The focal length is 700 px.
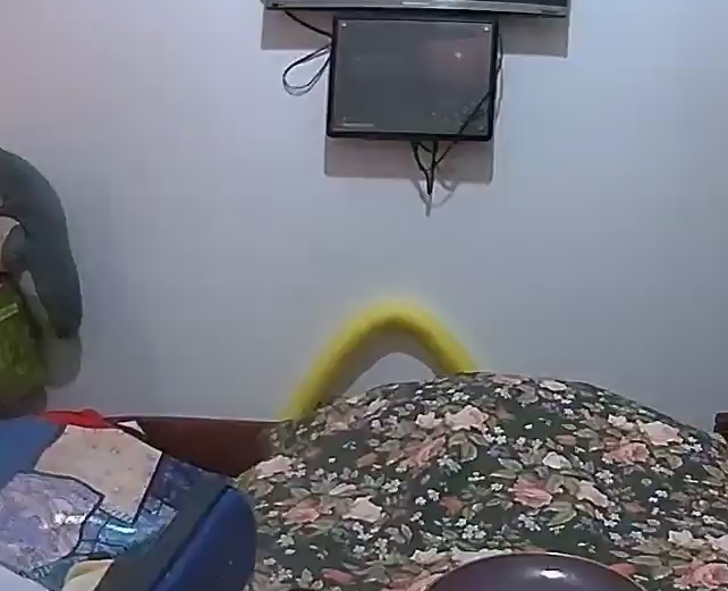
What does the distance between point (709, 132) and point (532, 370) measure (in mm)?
780

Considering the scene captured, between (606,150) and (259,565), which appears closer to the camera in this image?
(259,565)

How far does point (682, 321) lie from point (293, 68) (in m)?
1.21

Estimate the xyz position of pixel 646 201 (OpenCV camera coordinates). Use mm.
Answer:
(709, -242, 1654)

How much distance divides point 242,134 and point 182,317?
499 mm

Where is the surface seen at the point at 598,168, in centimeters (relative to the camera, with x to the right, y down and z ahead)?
(57.6, -32.0, 165.1)

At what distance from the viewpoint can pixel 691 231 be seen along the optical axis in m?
1.66

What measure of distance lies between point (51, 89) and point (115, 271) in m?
0.54

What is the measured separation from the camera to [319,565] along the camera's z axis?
606mm

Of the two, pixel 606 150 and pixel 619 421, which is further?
pixel 606 150

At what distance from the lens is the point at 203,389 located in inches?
73.66

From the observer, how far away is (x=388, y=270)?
5.764 ft

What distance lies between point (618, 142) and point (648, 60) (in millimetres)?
227

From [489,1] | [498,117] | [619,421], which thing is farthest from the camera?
[498,117]

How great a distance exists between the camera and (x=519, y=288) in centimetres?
173.3

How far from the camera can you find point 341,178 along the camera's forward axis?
1.72 meters

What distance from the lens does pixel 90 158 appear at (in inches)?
70.03

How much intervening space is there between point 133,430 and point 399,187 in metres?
0.88

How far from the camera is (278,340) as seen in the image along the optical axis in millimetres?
1822

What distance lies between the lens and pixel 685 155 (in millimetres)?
1618

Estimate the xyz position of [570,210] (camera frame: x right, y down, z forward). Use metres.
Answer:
(0.512, -0.214, 1.679)

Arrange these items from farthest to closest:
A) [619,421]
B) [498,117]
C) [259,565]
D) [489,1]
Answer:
[498,117]
[489,1]
[619,421]
[259,565]

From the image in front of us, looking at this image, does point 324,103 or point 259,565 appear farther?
point 324,103
